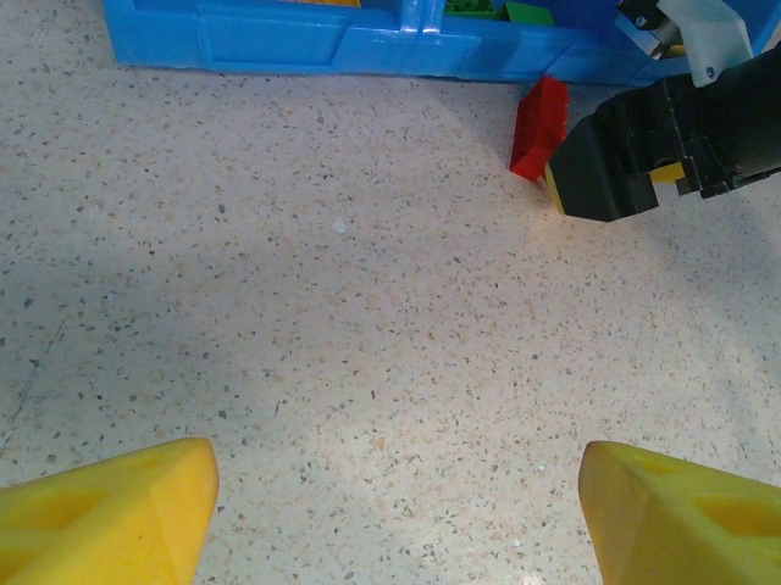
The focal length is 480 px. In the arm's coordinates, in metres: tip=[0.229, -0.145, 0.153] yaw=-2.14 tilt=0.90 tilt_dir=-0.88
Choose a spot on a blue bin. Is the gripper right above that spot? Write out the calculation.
Blue bin: at (304, 44)
Going straight down, the gripper lands at: (286, 470)
Offset right in the image ≈ -0.015 m, ignoring height (the point only appears right of the landing spot because of the viewpoint)
Offset up in the image ≈ 0.210 m
Image right, in the arm's axes = (cos(yaw), sin(yaw)) = (cos(-2.14), sin(-2.14)) = (-0.539, -0.842)
Image up, in the arm's axes = (-sin(yaw), cos(yaw)) = (0.842, -0.539)
Move = offset right × image right + offset up × image up = -0.015 × (-0.539, -0.842) + 0.210 × (0.842, -0.539) = (0.185, -0.101) m
Goal = tip + move = (0.229, -0.145) + (0.185, -0.101) = (0.414, -0.246) m
Length of the move = √(0.185² + (-0.101)²) = 0.211 m
Lined up (within 0.02 m)? 0.211 ≥ 0.02, so no
